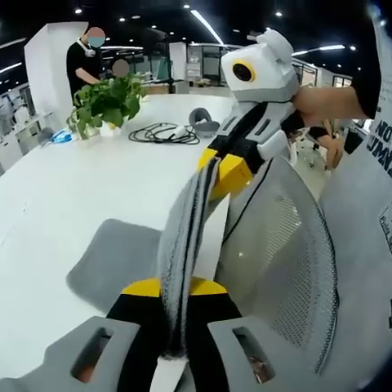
Estimate how far the potted plant seen at (107, 102) lies from the headset seen at (203, 124) in the physical scene. A rough figure will do. -> 41 cm
Determine whether the surface at (194, 53) or the headset seen at (203, 124) is closer to the camera. -> the headset seen at (203, 124)
Does the potted plant seen at (107, 102) fall at a range of less than 27 cm from the camera? Yes or no? -> no
Please identify which of the surface at (110, 110) and the surface at (100, 254) is nearest the camera. -> the surface at (100, 254)
Determine the distance from the surface at (266, 140) to the surface at (74, 294). A rough figure will do. -> 38 cm
In terms of depth, which comes first from the camera: the surface at (266, 140) or the surface at (176, 150)? -> the surface at (266, 140)
